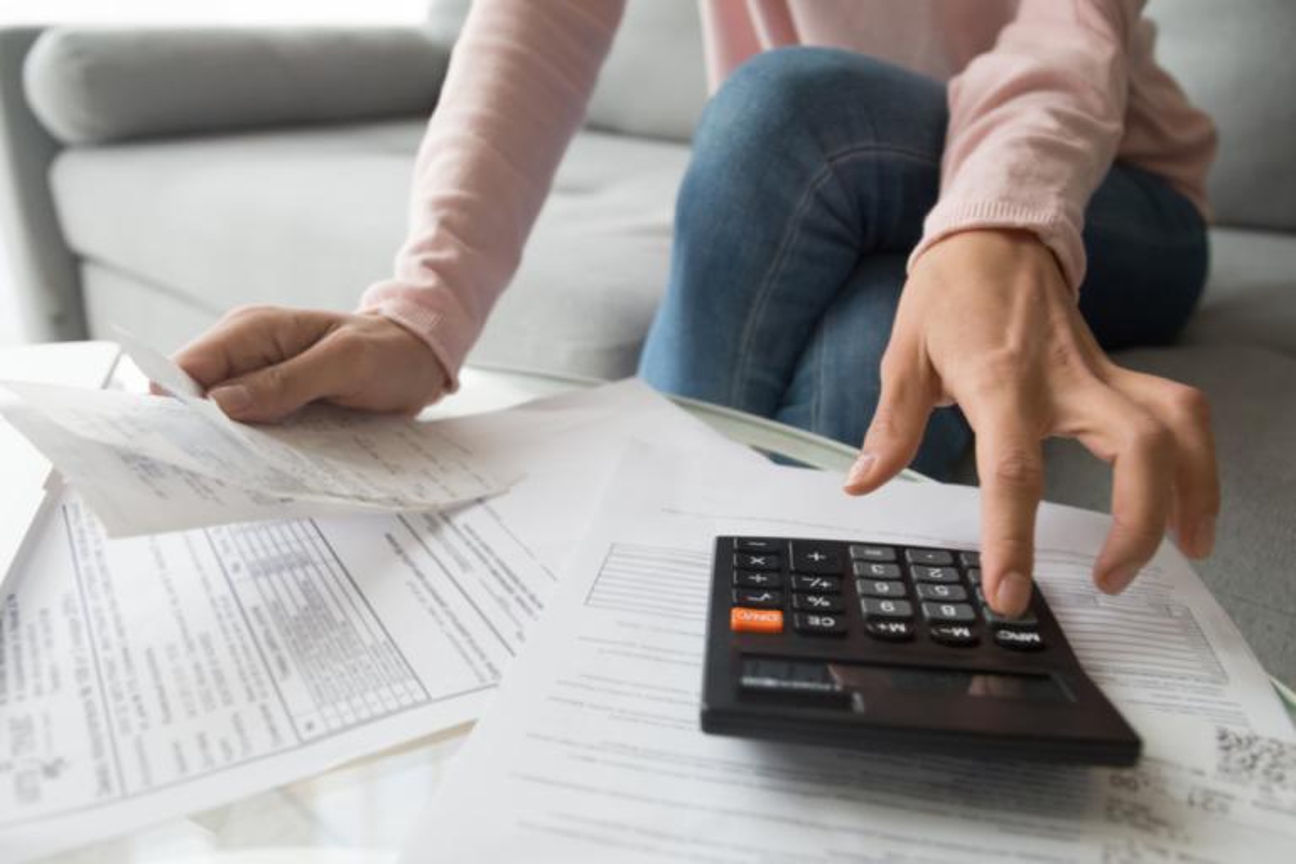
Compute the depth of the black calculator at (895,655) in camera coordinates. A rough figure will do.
I'd say 43 cm.
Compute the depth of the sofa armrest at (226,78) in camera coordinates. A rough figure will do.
I'd say 142 cm.
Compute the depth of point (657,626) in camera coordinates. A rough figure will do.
I'd say 46 cm.
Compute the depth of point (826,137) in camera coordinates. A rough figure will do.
I'd say 68 cm.
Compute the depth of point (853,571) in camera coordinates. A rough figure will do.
I'd say 47 cm.
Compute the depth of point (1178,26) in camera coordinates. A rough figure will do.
I'd say 110 cm.
